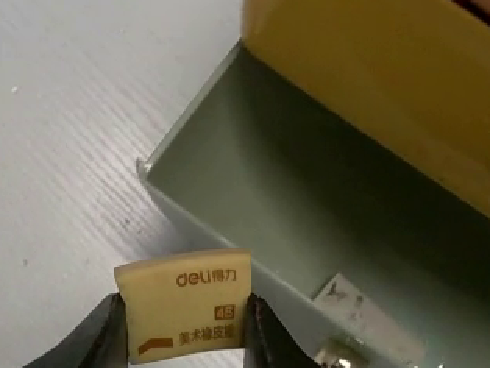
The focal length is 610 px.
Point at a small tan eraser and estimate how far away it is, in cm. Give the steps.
Pixel: (184, 298)
Endpoints: (180, 254), (197, 351)
Apparent size = √((197 - 180)² + (351 - 254)²) = 98 px
True size ≈ 2.3 cm
Depth = focal length · true size / apparent size = 610 · 2.3 / 98 = 14.3 cm
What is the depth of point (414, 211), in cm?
29.7
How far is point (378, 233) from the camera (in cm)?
29.9
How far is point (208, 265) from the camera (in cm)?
14.2
